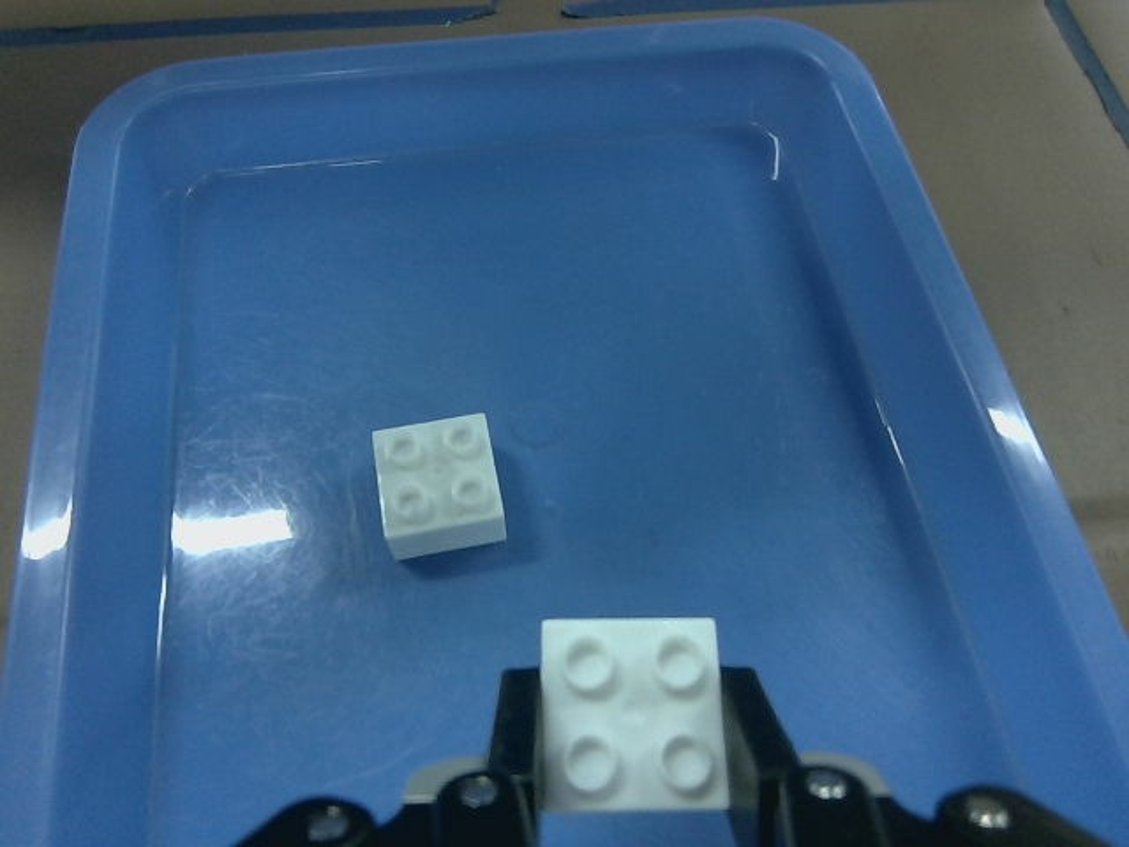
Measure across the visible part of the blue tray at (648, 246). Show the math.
Actual size ≈ 26.5 cm
Opposite edges: (37, 435), (1028, 430)
Apparent size = √((1028 − 37)² + (435 − 430)²) = 991 px
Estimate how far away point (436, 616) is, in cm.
22.3
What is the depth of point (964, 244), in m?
0.291
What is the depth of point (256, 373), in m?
0.257
